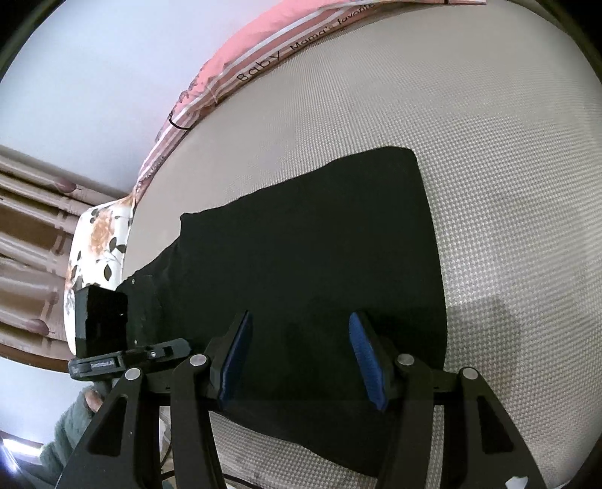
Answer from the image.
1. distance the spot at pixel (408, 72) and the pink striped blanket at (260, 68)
27.2 centimetres
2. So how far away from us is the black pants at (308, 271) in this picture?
16.2 centimetres
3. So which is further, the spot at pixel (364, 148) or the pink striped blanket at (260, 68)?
the pink striped blanket at (260, 68)
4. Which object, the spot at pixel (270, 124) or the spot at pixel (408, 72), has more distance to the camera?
the spot at pixel (270, 124)
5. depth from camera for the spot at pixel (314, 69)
23.8 centimetres
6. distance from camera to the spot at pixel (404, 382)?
6.3 centimetres
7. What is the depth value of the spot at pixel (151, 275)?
31.0 centimetres
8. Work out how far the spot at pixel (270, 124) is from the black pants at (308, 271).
20.0 centimetres
